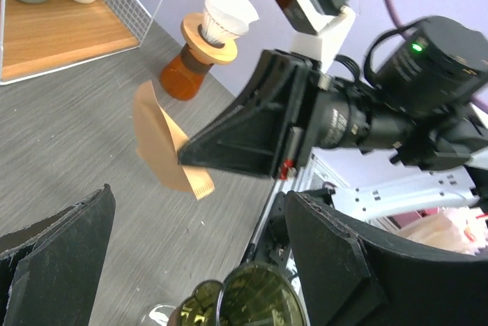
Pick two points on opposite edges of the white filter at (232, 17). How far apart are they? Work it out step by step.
Real size ≈ 9.5 cm
Edge pixels: (203, 17), (258, 17)
Size in the image = 258 − 203 = 55 px
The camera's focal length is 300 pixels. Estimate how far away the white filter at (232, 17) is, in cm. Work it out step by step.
Depth = focal length × real size / size in the image = 300 × 9.5 / 55 = 51.8 cm
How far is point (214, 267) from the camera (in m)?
0.50
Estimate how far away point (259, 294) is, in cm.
31.3
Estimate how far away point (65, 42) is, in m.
0.54
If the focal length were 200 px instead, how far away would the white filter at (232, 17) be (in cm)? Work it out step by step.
Depth = focal length × real size / size in the image = 200 × 9.5 / 55 = 34.5 cm
